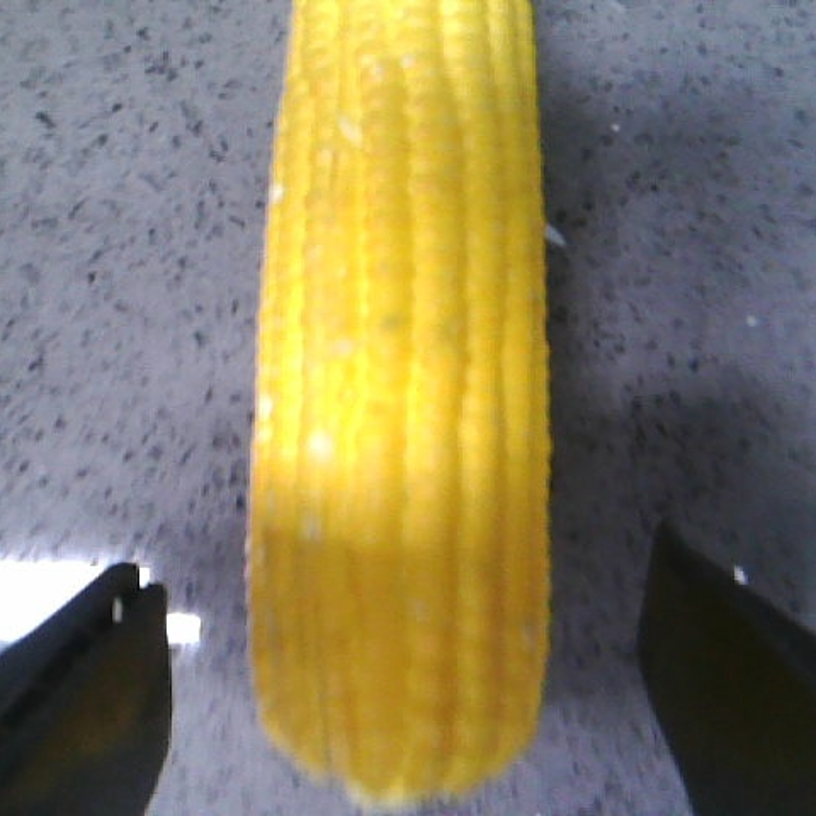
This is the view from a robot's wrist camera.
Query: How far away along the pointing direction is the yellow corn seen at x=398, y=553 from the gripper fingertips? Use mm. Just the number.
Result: 11
